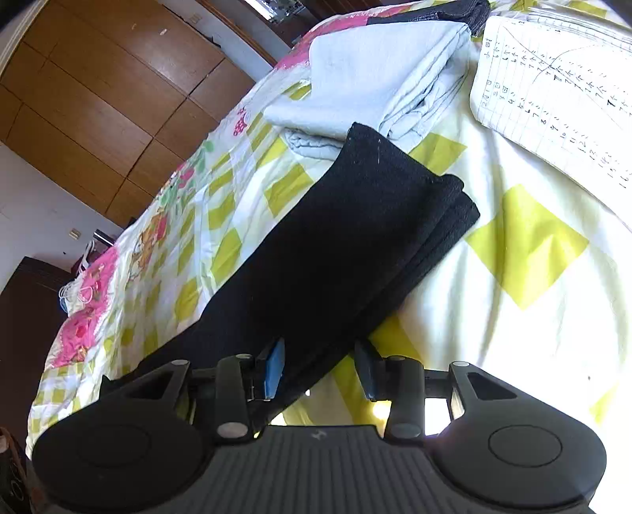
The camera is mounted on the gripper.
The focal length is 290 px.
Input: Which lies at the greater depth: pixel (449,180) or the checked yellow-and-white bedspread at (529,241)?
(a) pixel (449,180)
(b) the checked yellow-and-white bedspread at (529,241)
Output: (a) pixel (449,180)
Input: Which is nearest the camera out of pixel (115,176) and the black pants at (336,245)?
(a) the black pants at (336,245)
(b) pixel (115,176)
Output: (a) the black pants at (336,245)
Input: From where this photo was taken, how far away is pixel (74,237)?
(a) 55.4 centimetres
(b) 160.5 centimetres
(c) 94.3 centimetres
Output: (b) 160.5 centimetres
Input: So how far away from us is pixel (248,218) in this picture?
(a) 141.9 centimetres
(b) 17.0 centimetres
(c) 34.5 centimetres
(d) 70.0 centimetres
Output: (c) 34.5 centimetres
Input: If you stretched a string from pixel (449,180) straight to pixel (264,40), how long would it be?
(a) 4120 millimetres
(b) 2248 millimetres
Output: (a) 4120 millimetres
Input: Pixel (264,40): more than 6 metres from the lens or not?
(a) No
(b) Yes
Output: (a) No
